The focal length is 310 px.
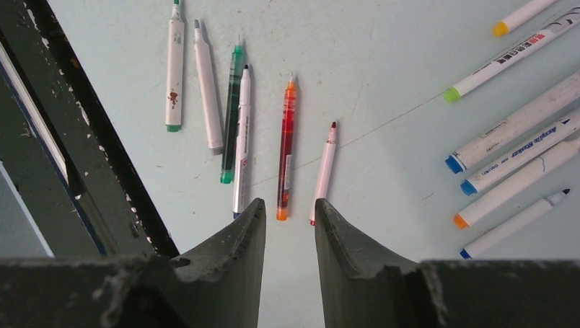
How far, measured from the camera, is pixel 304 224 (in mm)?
272

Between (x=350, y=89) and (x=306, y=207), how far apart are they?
0.105m

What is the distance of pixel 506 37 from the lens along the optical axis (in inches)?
8.49

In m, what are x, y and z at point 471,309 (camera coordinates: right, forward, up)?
(0.018, 0.031, -0.015)

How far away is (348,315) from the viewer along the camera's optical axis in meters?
0.070

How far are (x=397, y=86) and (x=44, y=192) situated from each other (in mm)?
360

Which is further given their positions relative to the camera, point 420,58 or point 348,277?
point 420,58

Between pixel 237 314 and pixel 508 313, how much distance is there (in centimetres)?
7.1

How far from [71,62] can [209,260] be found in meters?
0.314

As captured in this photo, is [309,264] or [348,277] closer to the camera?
[348,277]

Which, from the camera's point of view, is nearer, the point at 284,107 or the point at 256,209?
the point at 256,209

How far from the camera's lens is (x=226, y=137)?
26.6cm

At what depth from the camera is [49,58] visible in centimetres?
29.6

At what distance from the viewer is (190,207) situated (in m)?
0.295

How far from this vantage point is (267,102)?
0.260 m

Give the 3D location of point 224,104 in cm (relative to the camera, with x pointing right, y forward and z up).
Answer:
(-5.6, 26.8, 5.2)

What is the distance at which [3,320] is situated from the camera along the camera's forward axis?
0.031 m

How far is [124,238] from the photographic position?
1.031ft

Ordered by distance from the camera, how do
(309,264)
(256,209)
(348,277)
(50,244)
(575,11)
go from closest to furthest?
(348,277), (256,209), (575,11), (309,264), (50,244)

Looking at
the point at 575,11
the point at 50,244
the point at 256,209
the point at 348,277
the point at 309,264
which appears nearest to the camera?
the point at 348,277

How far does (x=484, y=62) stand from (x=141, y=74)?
28.0cm

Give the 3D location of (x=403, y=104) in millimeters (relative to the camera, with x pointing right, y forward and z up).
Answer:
(87, 238, 45)

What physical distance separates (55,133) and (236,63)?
20.7cm
